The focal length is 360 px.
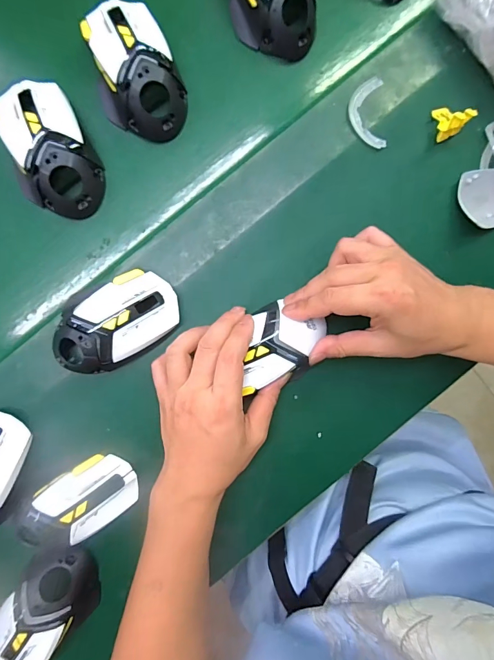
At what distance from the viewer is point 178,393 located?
12.07 inches

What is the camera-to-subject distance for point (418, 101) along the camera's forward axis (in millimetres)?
351

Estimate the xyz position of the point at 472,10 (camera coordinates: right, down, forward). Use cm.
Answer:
(19.9, -28.2, 32.1)

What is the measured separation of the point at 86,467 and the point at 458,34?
0.521 m

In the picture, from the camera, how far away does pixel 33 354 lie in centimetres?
34.2

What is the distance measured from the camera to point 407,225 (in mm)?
357

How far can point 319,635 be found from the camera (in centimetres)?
29.0

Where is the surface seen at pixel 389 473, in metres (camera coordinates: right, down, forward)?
(0.149, 0.149, 0.378)

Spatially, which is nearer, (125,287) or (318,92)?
(125,287)

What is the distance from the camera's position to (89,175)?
32.8 centimetres

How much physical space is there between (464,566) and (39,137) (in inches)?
18.66

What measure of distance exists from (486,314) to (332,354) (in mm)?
128

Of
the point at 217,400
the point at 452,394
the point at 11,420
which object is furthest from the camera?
the point at 452,394

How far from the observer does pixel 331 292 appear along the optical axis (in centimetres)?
29.8

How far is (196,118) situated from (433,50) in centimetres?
24.0

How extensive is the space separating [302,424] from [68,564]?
0.253 meters

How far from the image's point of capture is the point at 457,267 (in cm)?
35.9

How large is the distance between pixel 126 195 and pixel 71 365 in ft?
0.548

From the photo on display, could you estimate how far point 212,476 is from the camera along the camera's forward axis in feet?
0.976

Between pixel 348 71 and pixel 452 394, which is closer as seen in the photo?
pixel 348 71

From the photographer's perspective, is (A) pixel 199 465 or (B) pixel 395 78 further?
(B) pixel 395 78

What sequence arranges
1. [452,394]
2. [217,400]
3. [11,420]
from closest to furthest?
[217,400], [11,420], [452,394]

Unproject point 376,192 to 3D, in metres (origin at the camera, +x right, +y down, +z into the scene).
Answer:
(0.128, -0.135, 0.357)
